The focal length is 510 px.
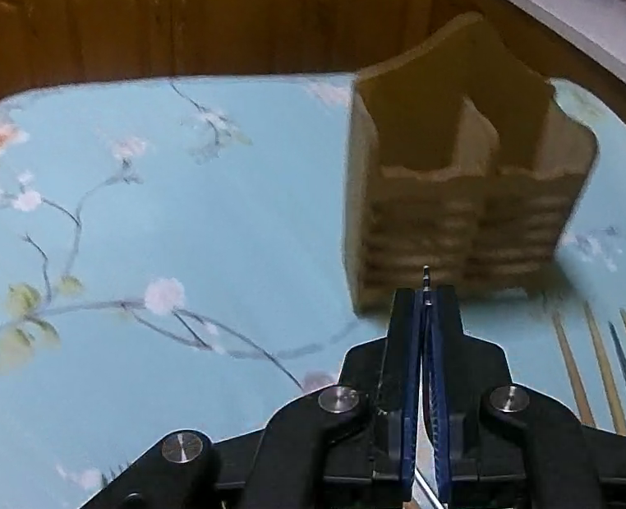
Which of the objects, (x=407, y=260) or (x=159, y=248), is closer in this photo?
(x=407, y=260)

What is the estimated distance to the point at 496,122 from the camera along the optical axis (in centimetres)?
31.7

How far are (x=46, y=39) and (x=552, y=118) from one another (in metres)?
1.297

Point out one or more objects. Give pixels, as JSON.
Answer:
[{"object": "wooden holder", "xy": [462, 168]}]

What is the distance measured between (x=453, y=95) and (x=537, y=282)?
16.5 centimetres

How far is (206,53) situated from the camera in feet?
4.124

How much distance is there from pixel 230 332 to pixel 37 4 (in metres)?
1.196

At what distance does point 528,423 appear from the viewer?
0.073m

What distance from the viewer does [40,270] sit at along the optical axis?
0.354 meters

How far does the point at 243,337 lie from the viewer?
32.9 cm

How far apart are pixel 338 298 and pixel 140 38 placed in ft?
3.686

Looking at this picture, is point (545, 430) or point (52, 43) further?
point (52, 43)

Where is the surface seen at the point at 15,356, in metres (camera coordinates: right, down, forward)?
(-0.205, 0.075, 0.298)

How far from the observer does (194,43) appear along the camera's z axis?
1.228m

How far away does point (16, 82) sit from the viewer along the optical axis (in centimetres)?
119.8

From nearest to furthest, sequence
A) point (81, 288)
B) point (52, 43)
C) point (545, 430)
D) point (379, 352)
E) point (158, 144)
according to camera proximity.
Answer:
point (545, 430), point (379, 352), point (81, 288), point (158, 144), point (52, 43)

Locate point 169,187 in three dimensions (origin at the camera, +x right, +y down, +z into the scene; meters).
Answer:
(-0.127, -0.054, 0.432)

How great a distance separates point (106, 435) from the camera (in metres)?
0.271
